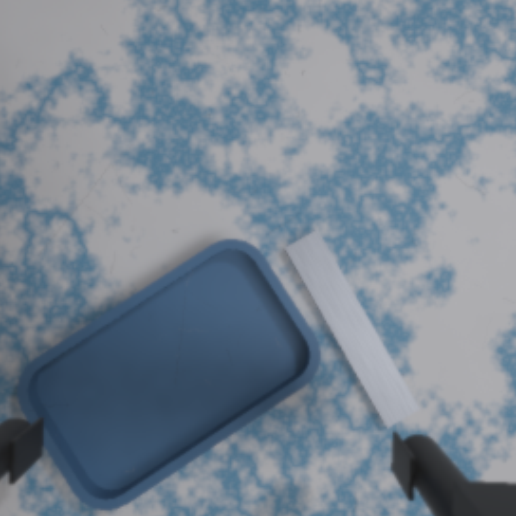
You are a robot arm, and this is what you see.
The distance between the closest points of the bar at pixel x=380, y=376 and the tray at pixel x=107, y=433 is 7 mm.
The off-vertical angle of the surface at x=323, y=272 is 90 deg.
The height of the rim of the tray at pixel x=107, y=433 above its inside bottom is 8 mm.
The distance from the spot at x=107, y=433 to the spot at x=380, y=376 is 107 mm.
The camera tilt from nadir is 1 deg.
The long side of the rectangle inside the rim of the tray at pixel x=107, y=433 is 98 mm.
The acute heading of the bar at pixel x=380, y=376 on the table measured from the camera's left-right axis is 60 deg.
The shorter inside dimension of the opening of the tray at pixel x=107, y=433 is 55 mm.
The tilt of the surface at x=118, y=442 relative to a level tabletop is 0 deg.
